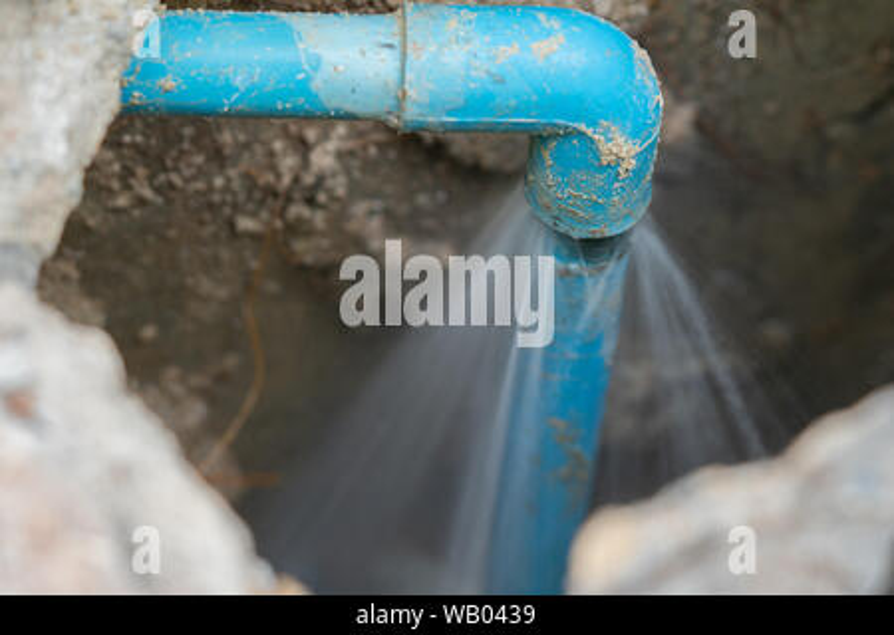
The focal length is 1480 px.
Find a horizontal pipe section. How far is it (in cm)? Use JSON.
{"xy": [269, 66], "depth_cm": 38.8}
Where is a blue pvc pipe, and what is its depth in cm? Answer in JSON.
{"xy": [557, 419], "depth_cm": 50.1}
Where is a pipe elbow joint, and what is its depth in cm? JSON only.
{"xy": [598, 135], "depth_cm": 40.9}
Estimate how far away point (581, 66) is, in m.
0.401
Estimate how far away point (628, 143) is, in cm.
41.1
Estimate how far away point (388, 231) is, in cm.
51.8
